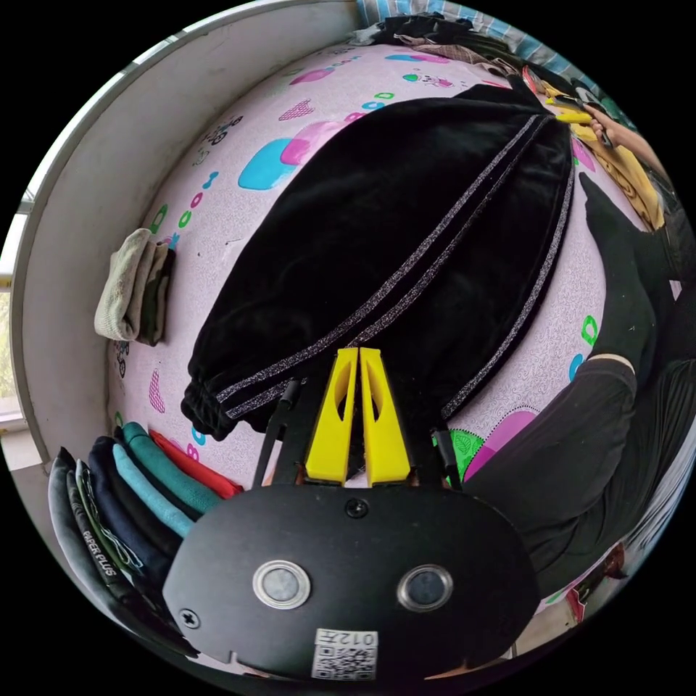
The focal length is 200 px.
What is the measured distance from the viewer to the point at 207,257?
279mm

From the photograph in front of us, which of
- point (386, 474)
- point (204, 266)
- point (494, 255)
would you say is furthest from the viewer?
point (204, 266)

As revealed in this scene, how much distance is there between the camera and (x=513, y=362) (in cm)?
19.4

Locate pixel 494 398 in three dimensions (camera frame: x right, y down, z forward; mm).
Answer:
(166, 53, 200)

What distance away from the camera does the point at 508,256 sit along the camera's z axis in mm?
176

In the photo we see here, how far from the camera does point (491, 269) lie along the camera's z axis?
0.183 m

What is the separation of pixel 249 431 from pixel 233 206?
14.90 inches

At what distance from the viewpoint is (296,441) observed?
70mm

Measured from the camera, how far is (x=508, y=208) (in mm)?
166

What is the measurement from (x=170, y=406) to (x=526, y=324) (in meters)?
0.609

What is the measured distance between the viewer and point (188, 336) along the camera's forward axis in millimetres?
293

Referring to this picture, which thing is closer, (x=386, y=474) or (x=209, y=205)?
(x=386, y=474)

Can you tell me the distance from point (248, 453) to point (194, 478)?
0.167m

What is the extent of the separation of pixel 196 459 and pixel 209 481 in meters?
0.064

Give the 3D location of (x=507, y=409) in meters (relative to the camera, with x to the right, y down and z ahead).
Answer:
(0.186, 0.068, 0.195)

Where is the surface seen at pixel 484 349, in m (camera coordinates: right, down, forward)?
(0.142, -0.004, 0.192)

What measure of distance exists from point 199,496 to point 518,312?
0.510 m

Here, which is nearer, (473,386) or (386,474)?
(386,474)

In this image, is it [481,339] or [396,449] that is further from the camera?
[481,339]

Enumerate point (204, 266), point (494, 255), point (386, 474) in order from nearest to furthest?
point (386, 474) < point (494, 255) < point (204, 266)

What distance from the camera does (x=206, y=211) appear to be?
0.927ft

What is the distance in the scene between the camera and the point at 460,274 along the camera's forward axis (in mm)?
189

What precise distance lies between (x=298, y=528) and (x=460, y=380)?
0.205m
